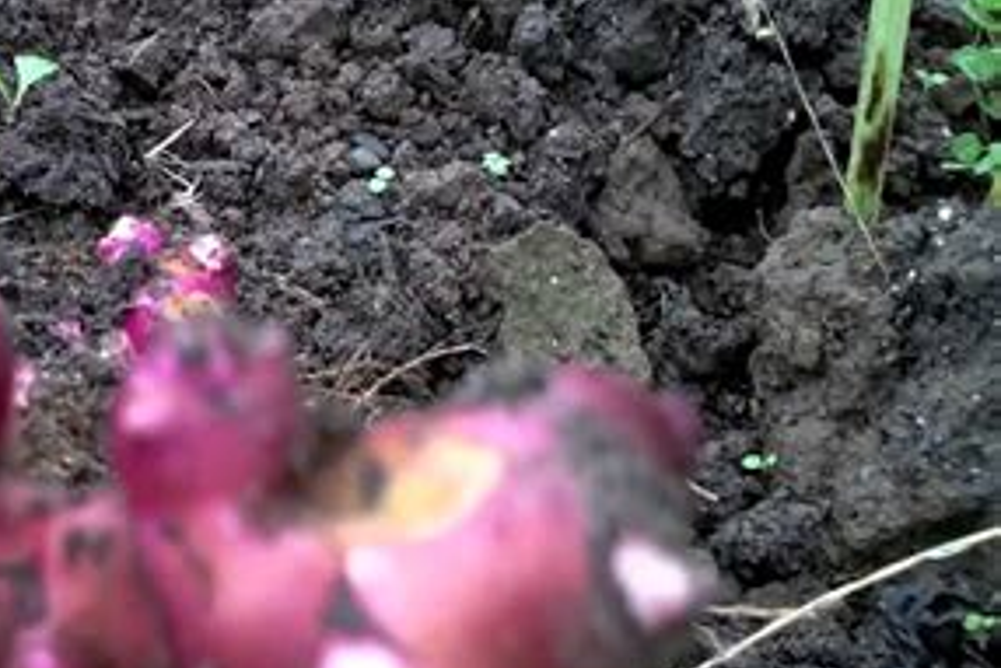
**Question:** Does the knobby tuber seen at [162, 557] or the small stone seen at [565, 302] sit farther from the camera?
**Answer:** the small stone

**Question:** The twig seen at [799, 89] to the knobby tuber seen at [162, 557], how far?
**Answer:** 9.4in

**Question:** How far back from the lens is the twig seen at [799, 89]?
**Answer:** 22.3in

